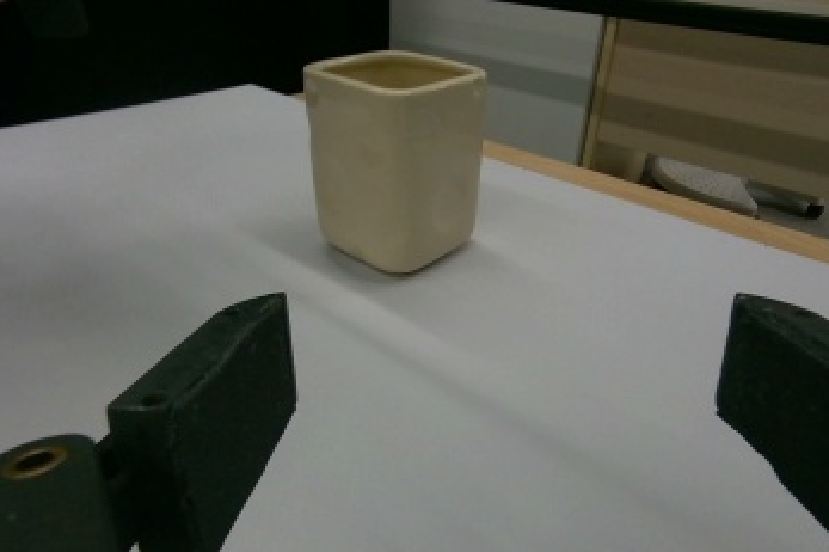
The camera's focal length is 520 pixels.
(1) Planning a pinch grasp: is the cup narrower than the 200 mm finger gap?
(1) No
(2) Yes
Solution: 2
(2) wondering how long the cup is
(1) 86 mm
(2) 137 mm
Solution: 2
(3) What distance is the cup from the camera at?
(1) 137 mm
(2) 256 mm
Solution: 2
